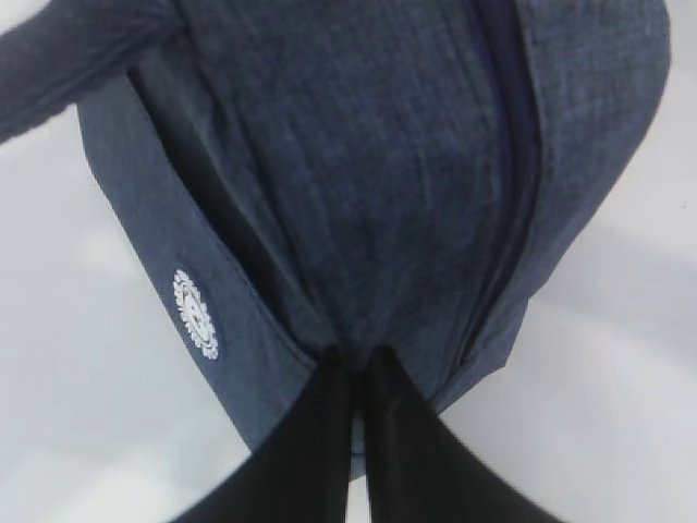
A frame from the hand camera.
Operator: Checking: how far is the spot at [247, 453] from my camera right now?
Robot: 196 mm
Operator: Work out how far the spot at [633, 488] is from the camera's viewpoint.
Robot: 194 mm
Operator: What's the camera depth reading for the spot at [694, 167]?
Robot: 286 mm
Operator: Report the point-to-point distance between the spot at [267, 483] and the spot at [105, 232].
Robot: 207 mm
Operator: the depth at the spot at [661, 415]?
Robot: 209 mm
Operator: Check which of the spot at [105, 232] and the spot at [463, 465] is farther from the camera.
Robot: the spot at [105, 232]
